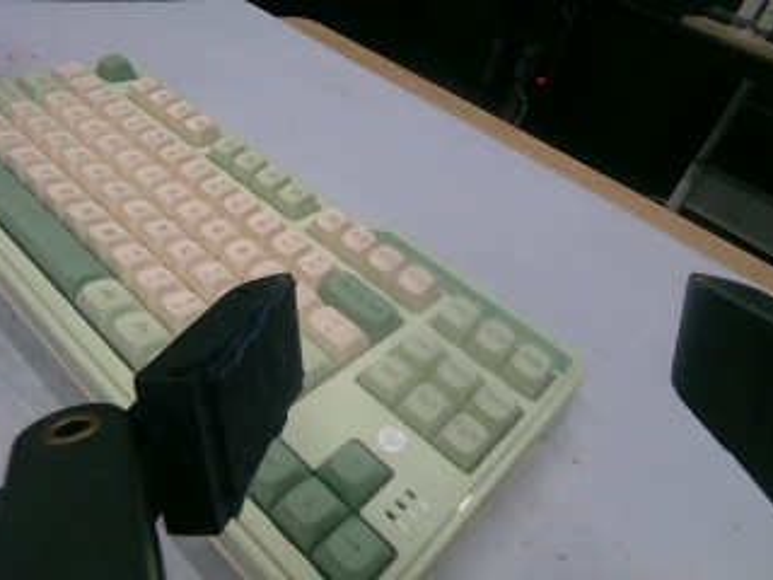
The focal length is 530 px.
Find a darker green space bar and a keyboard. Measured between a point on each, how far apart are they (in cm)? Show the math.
Darker green space bar: pixel (68, 264), depth ≈ 21.1 cm
Keyboard: pixel (117, 211), depth ≈ 24.4 cm
Gap in the image plane ≈ 2.7 cm
Depth gap = 24.4 - 21.1 = 3.3 cm
Total distance = √(gap in the image plane² + depth gap²) = √(2.7² + 3.3²) = 4.3 cm
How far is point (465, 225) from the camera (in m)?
0.364
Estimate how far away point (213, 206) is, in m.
0.262
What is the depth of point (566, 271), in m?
0.352
